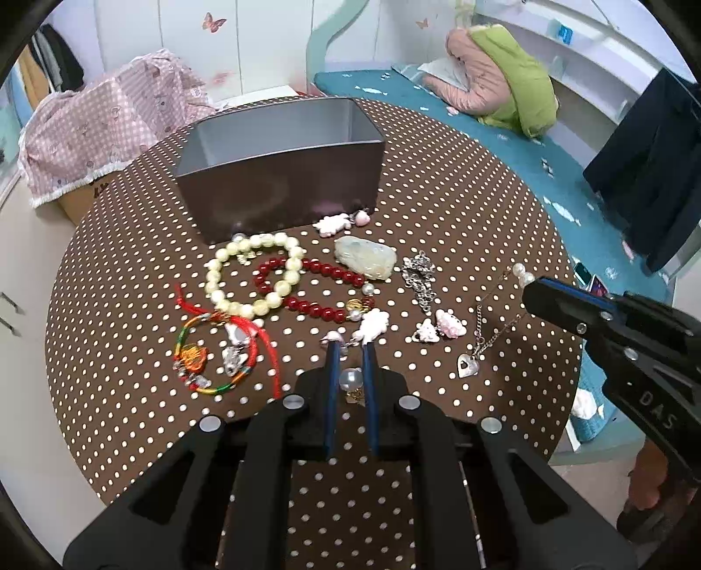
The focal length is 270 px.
Nearer to camera: the spot at x=236, y=432, or the spot at x=215, y=138?
Going with the spot at x=236, y=432.
The spot at x=393, y=375 and the spot at x=385, y=292: how much farther off is the second one? Measure in mm.
81 millimeters more distance.
How far apart, point to point, are the spot at x=215, y=138 and the spot at x=438, y=67? Measure in mm.
Around 1425 millimeters, point to point.
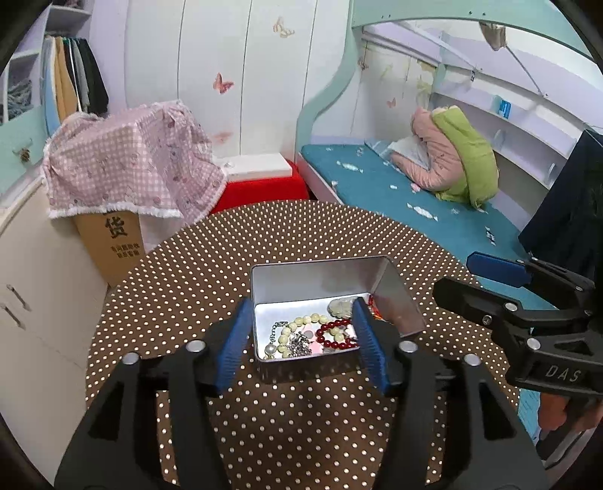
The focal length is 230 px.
Nearer to camera: the spot at x=366, y=254, or the spot at x=293, y=143?
Going with the spot at x=366, y=254.
How far apart, point to point, are the spot at x=366, y=254 and the spot at x=465, y=184? Measure in mm.
Around 1132 millimeters, point to point.
